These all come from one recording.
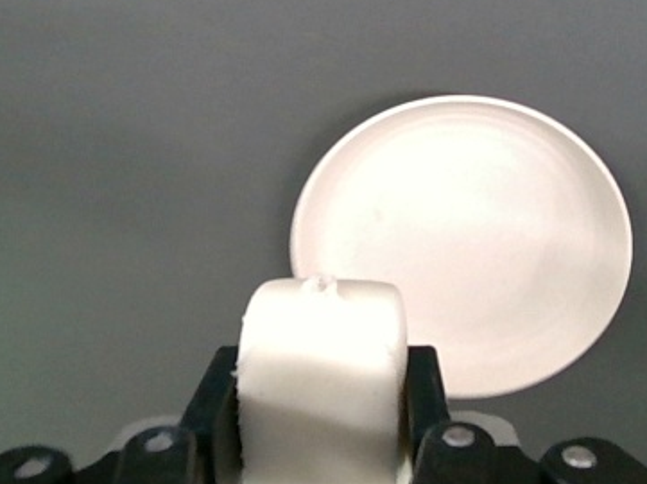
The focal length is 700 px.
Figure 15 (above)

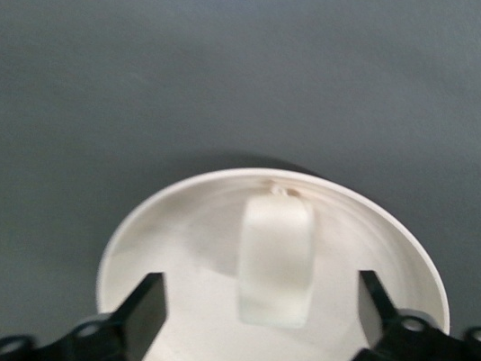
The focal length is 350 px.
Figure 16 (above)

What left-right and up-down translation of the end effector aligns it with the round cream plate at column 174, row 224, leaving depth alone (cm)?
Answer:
Left 5.4cm and up 2.4cm
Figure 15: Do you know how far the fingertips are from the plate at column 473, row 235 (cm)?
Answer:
26.7cm
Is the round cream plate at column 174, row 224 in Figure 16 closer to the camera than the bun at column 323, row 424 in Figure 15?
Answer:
No
